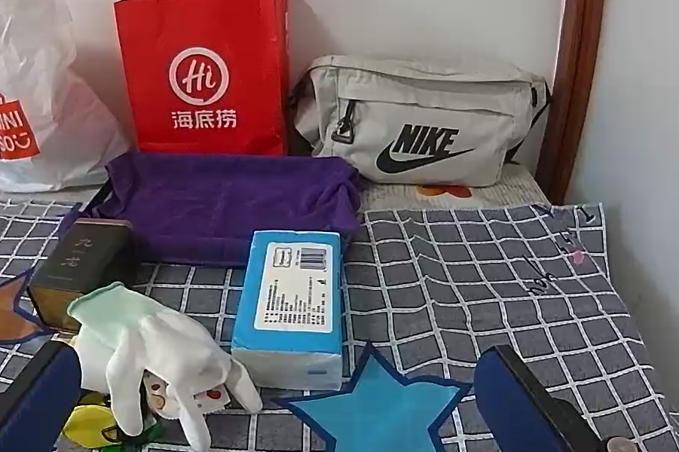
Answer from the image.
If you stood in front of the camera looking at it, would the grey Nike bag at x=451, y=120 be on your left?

yes

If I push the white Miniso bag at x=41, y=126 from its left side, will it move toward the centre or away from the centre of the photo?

toward the centre

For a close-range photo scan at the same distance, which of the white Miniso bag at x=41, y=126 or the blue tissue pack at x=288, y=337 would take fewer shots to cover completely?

the blue tissue pack

